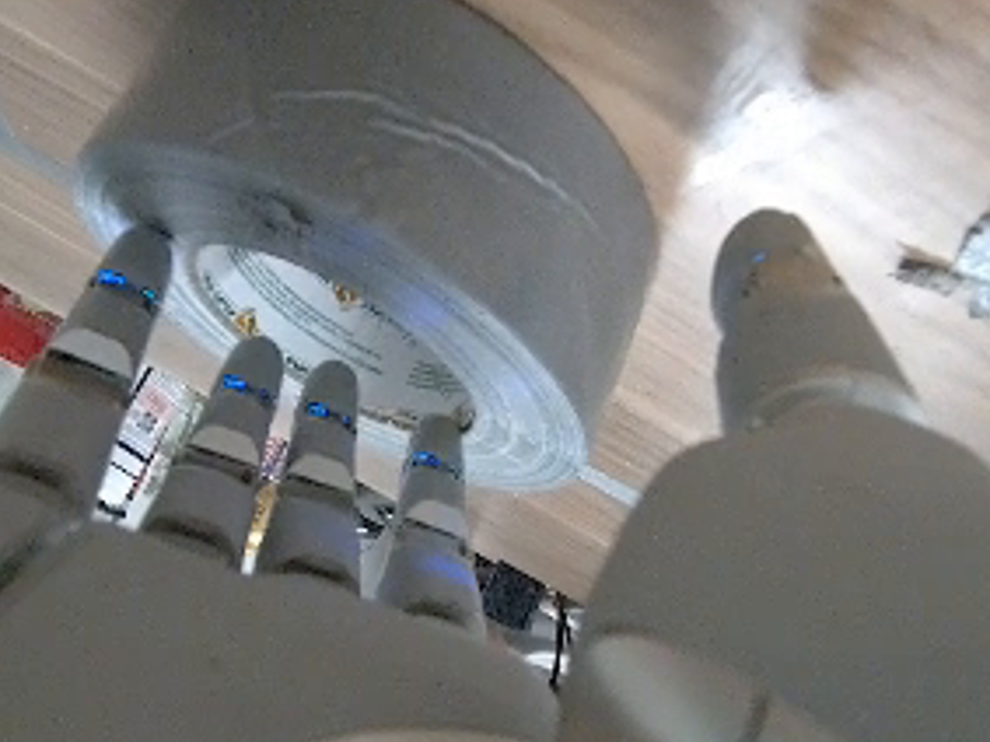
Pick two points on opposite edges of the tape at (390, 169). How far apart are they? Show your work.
True span ≈ 11.4 cm
Opposite edges: (140, 75), (636, 327)
Apparent span = sqrt((636 - 140)^2 + (327 - 75)^2) = 556 px
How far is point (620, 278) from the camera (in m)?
0.167
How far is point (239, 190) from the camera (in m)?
0.143
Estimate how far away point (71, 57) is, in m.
0.235
